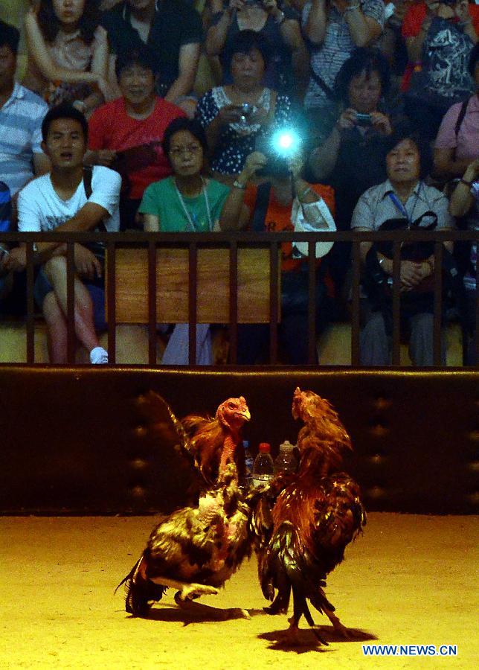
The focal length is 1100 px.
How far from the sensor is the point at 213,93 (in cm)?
834

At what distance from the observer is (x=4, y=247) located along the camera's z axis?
25.0 feet

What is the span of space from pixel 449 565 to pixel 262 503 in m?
1.60

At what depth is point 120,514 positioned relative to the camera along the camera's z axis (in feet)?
20.3

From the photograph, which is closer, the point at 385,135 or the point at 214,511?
the point at 214,511

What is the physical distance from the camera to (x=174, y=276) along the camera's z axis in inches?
244

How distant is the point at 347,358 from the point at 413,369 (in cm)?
152

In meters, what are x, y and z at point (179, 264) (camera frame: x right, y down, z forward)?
(-0.34, -0.40, 6.21)

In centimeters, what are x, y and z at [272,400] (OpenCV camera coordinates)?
(19, 37, 623)

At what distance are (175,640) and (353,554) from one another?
5.73ft

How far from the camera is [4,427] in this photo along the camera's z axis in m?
6.18

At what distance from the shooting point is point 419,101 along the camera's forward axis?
8.29m

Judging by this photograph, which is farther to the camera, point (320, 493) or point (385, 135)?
point (385, 135)

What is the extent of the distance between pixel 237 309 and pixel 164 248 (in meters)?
0.55

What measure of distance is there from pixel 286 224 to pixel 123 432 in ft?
8.13

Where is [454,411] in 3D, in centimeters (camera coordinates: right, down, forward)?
(121, 43, 618)

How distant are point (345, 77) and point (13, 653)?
5.78 m

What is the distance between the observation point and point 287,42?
8.36 meters

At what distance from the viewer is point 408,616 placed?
4.11 metres

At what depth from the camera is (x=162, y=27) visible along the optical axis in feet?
27.3

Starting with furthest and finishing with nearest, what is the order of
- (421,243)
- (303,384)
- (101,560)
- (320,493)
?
(421,243) > (303,384) > (101,560) > (320,493)

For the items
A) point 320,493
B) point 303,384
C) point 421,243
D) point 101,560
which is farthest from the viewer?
point 421,243
